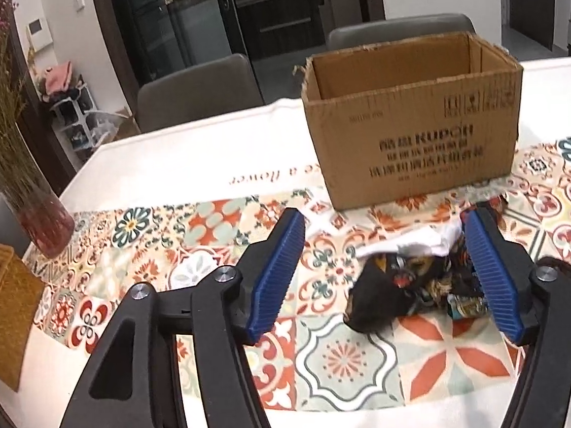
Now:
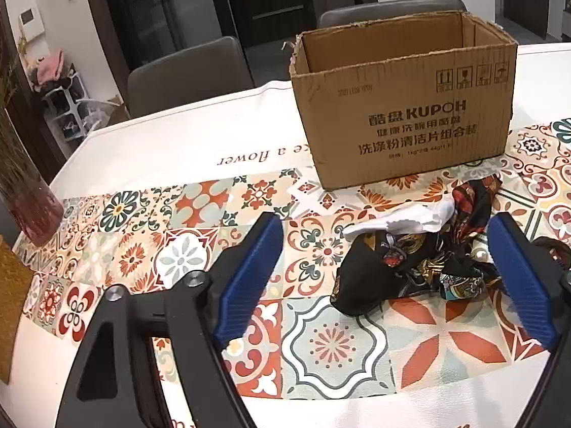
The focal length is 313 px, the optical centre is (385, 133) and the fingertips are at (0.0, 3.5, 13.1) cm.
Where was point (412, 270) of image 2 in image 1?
[421, 290]
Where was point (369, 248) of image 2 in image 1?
[380, 269]
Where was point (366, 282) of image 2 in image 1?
[377, 301]
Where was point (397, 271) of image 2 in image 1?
[407, 290]
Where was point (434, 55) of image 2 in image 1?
[442, 82]
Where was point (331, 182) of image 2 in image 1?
[342, 203]
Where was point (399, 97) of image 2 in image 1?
[409, 123]
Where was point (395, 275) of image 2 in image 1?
[405, 294]
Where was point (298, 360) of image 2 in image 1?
[311, 375]
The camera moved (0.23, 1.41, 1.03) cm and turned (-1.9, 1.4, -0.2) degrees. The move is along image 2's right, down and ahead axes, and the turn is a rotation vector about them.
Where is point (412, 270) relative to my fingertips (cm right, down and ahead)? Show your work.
Same point in image 1: (421, 290)
Lens distortion: too large to triangulate
Estimated depth ≈ 23.5 cm
Right of the camera ≈ 2.2 cm
Down from the camera ≈ 11.1 cm
Offset = (right, down, depth) - fingertips = (2.2, 11.1, 23.5) - (0.0, 3.5, 13.1) = (2.2, 7.6, 10.4) cm
Would closing now pinch that exact spot? no
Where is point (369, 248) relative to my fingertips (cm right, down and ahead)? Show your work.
Same point in image 1: (380, 269)
Lens distortion: too large to triangulate
Estimated depth ≈ 22.8 cm
Right of the camera ≈ -1.2 cm
Down from the camera ≈ 8.8 cm
Offset = (right, down, depth) - fingertips = (-1.2, 8.8, 22.8) - (0.0, 3.5, 13.1) = (-1.2, 5.3, 9.7) cm
Would closing now pinch that exact spot? no
